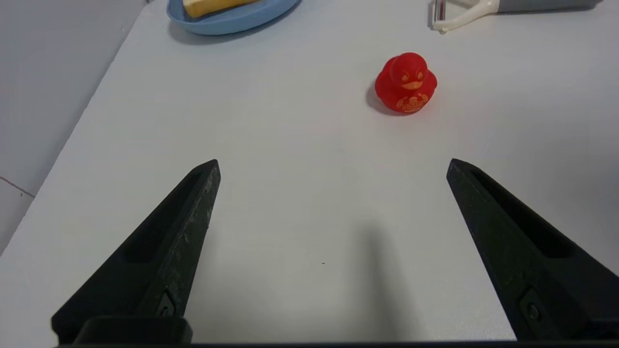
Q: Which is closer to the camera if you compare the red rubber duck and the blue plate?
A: the red rubber duck
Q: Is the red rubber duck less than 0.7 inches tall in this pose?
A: no
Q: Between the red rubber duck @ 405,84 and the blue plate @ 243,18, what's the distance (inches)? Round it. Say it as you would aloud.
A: nine inches
